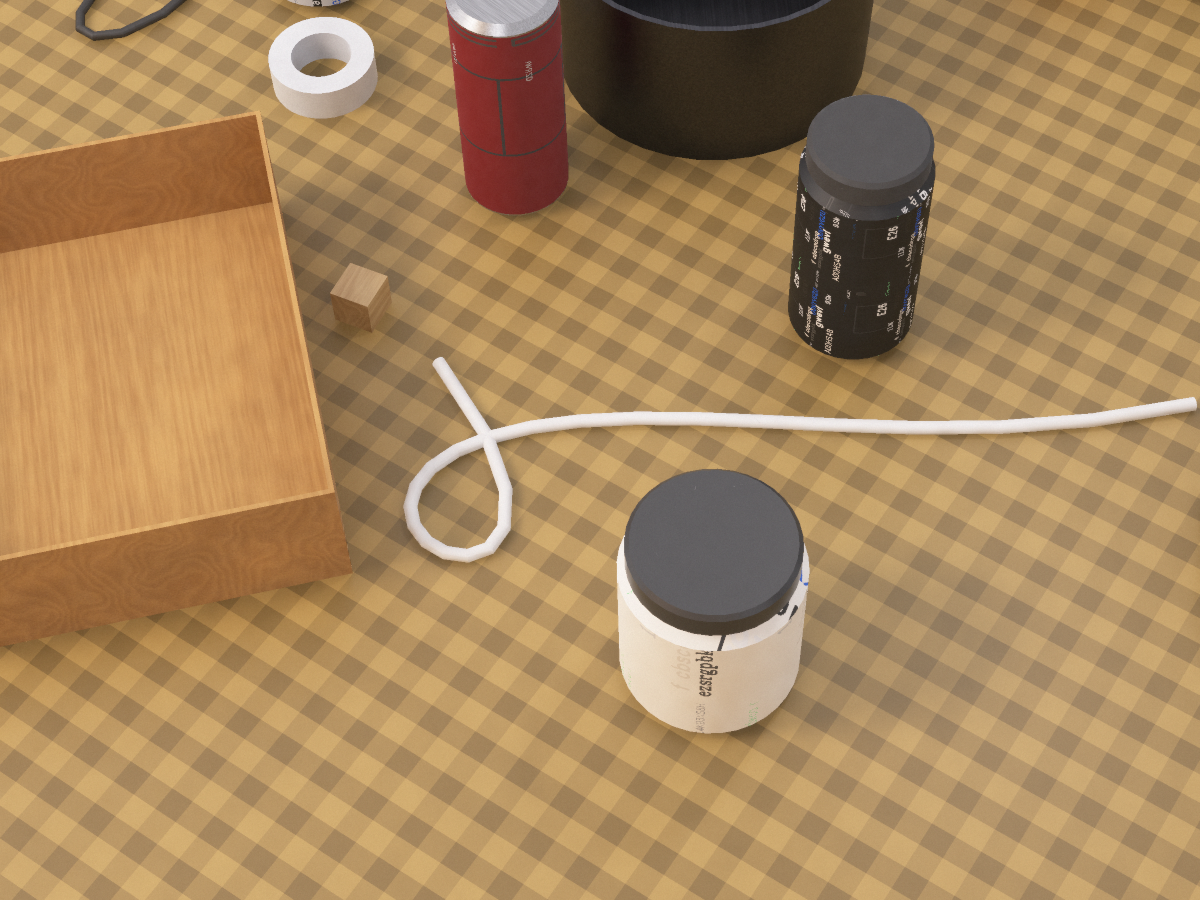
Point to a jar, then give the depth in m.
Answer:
(711, 600), 0.863 m

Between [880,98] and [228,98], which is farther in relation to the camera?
[228,98]

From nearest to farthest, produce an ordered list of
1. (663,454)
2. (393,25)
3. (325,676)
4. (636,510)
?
(636,510) → (325,676) → (663,454) → (393,25)

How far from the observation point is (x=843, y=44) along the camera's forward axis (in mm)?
1093

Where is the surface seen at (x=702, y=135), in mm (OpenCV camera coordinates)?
(52, -160, 1108)

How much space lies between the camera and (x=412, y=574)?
3.239ft

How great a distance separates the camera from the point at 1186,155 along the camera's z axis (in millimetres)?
1118

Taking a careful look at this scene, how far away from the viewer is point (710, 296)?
1.07 m

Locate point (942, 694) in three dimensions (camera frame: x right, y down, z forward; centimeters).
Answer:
(14.9, 10.6, 94.7)

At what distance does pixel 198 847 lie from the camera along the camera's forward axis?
0.91 metres

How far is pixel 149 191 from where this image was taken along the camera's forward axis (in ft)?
3.55

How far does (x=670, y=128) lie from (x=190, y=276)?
0.25 metres

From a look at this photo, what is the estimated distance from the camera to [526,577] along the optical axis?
0.98 meters

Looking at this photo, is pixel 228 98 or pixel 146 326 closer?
pixel 146 326

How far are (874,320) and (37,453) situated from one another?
15.70 inches

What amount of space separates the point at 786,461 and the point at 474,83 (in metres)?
0.23

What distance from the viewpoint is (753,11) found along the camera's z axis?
117.7 cm

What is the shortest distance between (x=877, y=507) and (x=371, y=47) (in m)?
0.37
